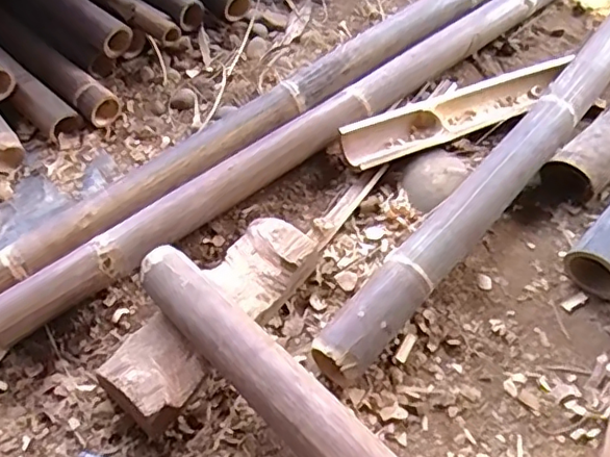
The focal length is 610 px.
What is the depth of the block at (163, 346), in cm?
73.7
